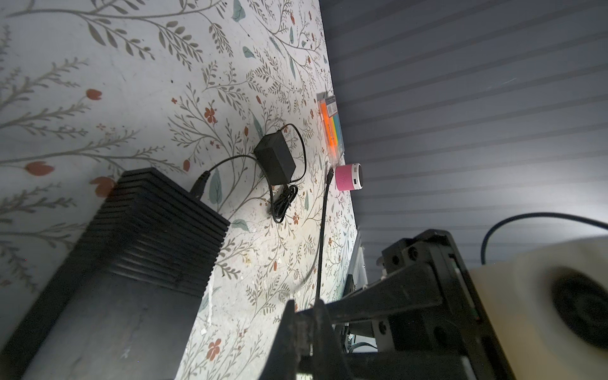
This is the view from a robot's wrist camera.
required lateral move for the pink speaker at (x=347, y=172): right
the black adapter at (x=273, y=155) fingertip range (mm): 169
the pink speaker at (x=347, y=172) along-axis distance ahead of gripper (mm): 421
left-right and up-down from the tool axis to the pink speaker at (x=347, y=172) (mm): right: 112, down: 109
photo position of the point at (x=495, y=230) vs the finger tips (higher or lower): higher
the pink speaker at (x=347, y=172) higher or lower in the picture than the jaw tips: higher
